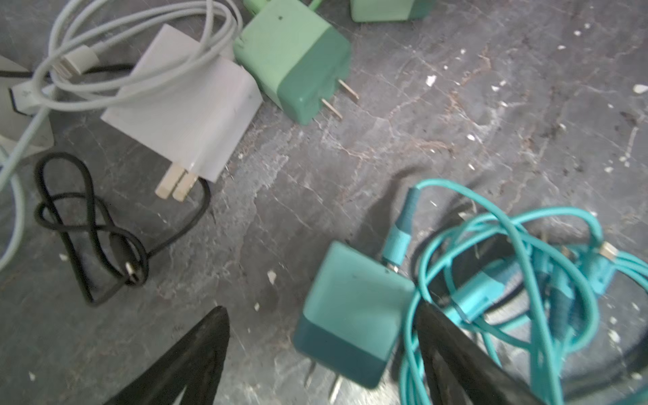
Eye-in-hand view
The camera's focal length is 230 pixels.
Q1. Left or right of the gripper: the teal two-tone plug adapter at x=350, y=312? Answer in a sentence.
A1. The teal two-tone plug adapter at x=350, y=312 is positioned to the gripper's right.

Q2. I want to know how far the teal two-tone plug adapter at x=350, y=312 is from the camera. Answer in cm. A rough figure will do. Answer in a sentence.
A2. Looking through the camera, the teal two-tone plug adapter at x=350, y=312 is about 10 cm away.

